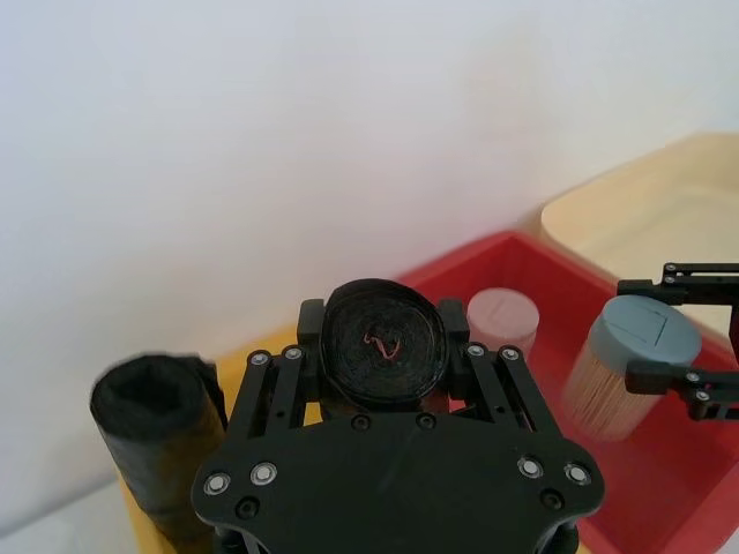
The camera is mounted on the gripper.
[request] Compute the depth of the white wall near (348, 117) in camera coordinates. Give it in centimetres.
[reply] Around 27.9 cm.
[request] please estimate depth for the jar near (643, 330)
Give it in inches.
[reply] Around 8.8 in.
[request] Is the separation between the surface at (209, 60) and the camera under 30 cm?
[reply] Yes.
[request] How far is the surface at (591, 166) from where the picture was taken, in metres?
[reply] Around 0.466 m.
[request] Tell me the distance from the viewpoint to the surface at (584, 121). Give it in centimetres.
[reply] Around 42.4 cm.
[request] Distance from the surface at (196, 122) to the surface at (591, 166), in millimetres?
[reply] Around 398 mm.
